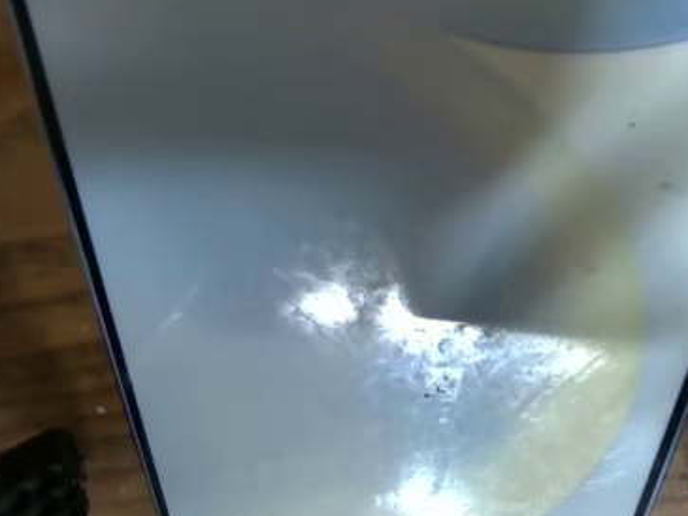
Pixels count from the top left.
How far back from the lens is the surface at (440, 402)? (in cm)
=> 9.1 centimetres
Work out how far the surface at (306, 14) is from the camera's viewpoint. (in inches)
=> 2.5 inches
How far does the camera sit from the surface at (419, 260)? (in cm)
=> 7.8 centimetres
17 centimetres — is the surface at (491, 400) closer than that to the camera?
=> yes
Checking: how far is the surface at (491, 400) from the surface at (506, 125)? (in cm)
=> 4.3 centimetres
